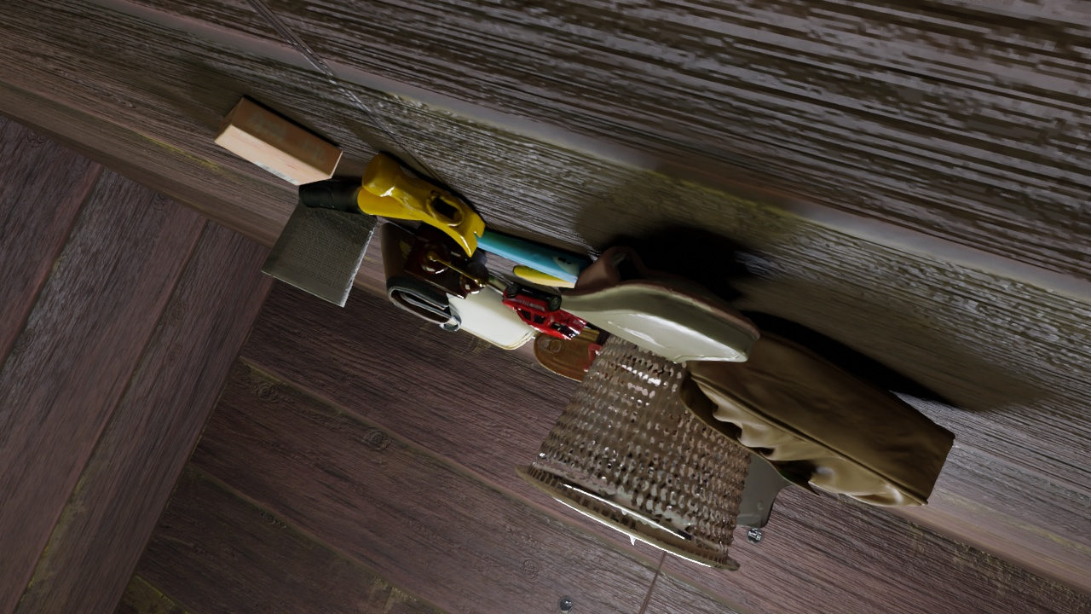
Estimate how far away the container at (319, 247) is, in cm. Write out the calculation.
Opposite edges: (359, 214), (325, 300)
True span across the view ≈ 10.8 cm
Span in the image = √((359 − 325)² + (300 − 214)²) = 92 px
Focal length ≈ 780 px
Depth = focal length × true span / span in the image = 780 × 10.8 / 92 = 91.6 cm
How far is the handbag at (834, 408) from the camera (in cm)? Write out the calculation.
Opposite edges: (688, 364), (932, 492)
True span across the view ≈ 21.6 cm
Span in the image = √((932 − 688)² + (492 − 364)²) = 276 px
Depth = focal length × true span / span in the image = 780 × 21.6 / 276 = 61.0 cm
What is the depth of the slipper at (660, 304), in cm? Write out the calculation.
Opposite edges: (582, 273), (748, 356)
True span across the view ≈ 13.0 cm
Span in the image = √((748 − 582)² + (356 − 273)²) = 186 px
Depth = focal length × true span / span in the image = 780 × 13.0 / 186 = 54.5 cm
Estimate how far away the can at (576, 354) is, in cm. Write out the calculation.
Opposite edges: (533, 341), (606, 341)
True span across the view ≈ 10.1 cm
Span in the image = 606 − 533 = 73 px
Depth = focal length × true span / span in the image = 780 × 10.1 / 73 = 107.9 cm
